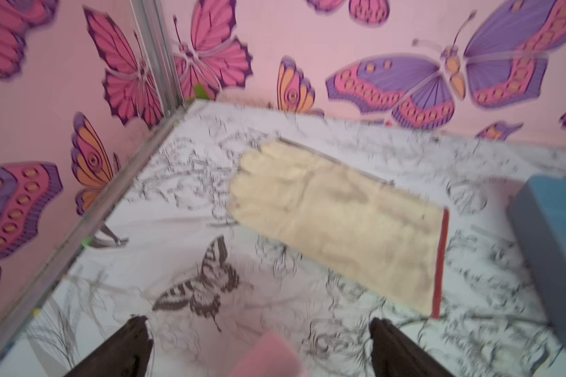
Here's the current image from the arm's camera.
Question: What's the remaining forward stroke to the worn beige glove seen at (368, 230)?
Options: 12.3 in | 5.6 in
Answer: 5.6 in

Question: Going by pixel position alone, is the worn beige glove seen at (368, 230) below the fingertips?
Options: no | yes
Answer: no

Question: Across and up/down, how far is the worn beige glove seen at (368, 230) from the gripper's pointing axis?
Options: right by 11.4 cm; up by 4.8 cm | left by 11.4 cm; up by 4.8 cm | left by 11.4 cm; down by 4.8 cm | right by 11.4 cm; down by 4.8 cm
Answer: right by 11.4 cm; down by 4.8 cm

